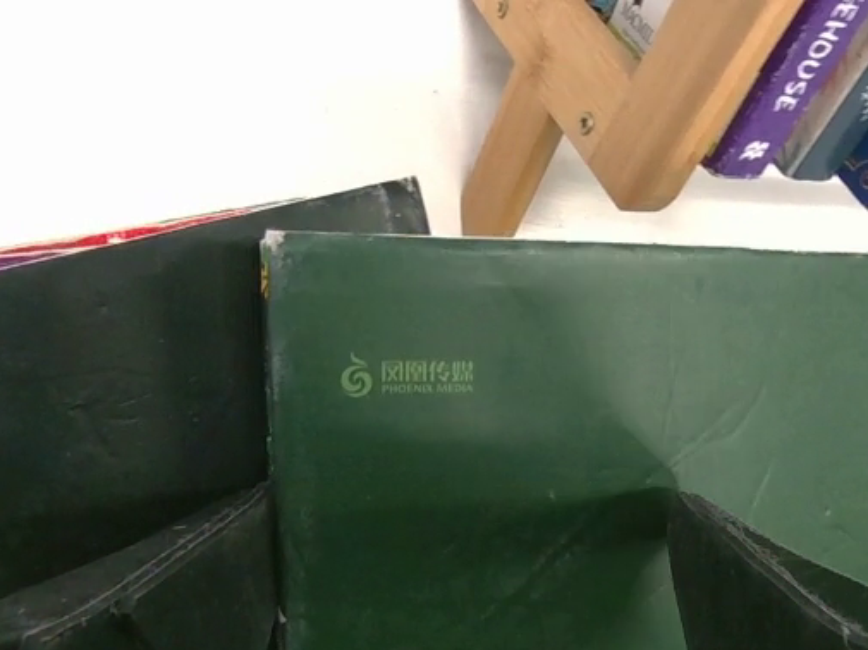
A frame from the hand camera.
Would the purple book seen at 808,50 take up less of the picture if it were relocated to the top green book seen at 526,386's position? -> No.
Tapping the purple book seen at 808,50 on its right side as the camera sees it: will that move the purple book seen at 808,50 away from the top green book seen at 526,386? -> No.
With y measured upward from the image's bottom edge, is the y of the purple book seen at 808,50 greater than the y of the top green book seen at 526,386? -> Yes.
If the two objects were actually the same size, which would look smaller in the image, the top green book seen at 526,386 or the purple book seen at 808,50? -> The purple book.
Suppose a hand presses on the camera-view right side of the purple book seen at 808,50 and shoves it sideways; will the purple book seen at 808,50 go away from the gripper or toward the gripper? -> Toward the gripper.
